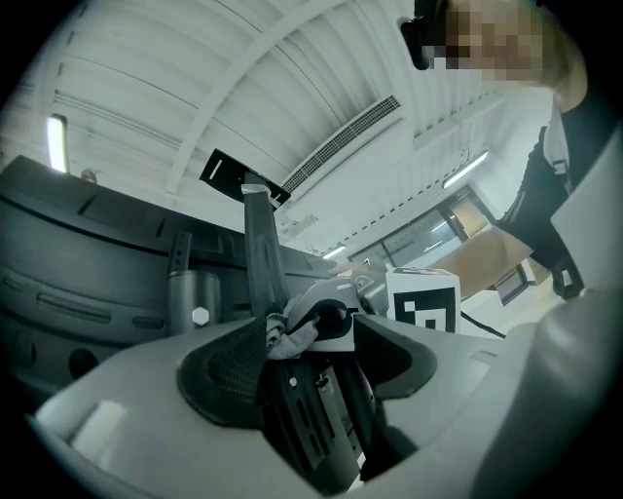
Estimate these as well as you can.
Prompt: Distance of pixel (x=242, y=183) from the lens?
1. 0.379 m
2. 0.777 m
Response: 1. 0.379 m

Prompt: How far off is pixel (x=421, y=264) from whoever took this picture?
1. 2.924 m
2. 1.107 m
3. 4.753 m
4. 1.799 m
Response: 1. 2.924 m

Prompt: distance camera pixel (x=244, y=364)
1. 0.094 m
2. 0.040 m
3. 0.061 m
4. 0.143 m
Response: 3. 0.061 m

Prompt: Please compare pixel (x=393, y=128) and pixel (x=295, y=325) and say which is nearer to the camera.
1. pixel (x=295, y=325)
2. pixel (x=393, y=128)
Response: 1. pixel (x=295, y=325)

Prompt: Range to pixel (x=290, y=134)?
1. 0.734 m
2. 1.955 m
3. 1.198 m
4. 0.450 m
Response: 3. 1.198 m

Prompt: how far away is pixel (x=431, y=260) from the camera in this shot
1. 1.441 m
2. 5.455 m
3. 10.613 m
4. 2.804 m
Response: 4. 2.804 m

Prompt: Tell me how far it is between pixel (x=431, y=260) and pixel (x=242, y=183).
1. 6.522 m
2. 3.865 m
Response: 2. 3.865 m

